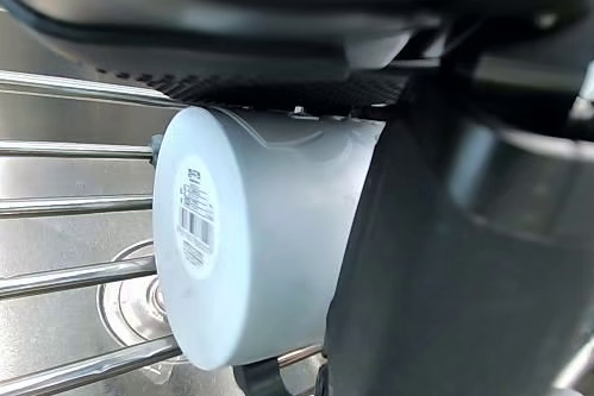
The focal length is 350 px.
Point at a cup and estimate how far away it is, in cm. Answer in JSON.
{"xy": [267, 257], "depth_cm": 7.4}
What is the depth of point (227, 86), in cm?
7.0
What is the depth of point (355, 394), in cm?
6.3
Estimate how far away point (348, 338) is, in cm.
6.6
